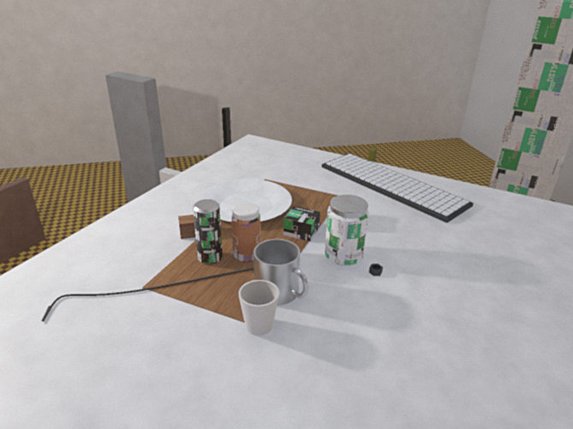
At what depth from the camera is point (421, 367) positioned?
75.0cm

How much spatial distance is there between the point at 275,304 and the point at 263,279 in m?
0.081

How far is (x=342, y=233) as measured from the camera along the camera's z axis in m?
0.939

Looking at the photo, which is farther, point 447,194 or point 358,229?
point 447,194

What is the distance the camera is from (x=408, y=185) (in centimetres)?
128.6

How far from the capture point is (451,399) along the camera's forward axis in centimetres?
69.7

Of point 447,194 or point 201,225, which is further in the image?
point 447,194

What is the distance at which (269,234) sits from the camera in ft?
3.548

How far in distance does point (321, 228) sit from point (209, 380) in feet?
1.630

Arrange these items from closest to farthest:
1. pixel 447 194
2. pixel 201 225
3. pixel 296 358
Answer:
pixel 296 358 < pixel 201 225 < pixel 447 194

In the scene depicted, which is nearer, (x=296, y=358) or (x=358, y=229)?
(x=296, y=358)

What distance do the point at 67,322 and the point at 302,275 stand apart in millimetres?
426

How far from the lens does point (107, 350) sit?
0.771m

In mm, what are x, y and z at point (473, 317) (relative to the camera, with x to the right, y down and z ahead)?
(350, 194, 852)

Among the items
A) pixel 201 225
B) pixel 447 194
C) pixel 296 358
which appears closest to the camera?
pixel 296 358

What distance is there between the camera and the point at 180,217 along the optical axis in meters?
1.061

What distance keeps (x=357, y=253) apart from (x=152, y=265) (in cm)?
43.4

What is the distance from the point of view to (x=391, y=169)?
4.634ft

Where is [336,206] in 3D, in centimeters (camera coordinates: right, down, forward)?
(10.2, -1.6, 93.4)

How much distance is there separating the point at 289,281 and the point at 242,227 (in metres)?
0.161

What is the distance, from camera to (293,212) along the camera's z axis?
107.9 cm

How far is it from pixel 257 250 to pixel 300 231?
20.1 centimetres

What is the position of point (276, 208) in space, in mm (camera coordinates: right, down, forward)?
(-24, -16, 1171)
